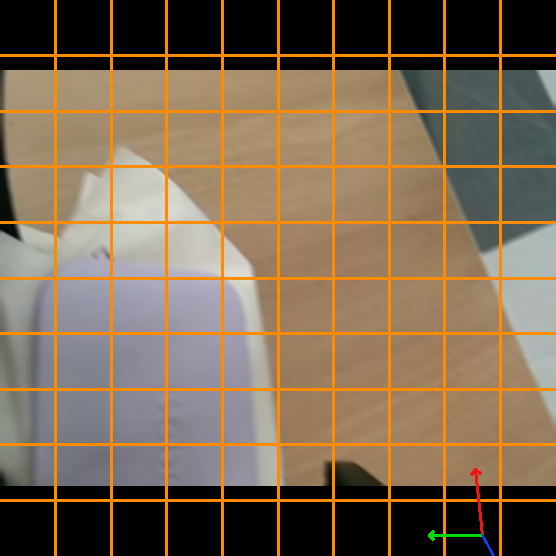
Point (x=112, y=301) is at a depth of 0.13 metres.
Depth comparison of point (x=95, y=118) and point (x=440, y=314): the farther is point (x=440, y=314).
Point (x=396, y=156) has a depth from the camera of 0.40 metres.
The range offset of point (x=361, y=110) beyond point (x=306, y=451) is 0.10 metres.
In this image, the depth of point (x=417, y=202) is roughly 0.40 metres.
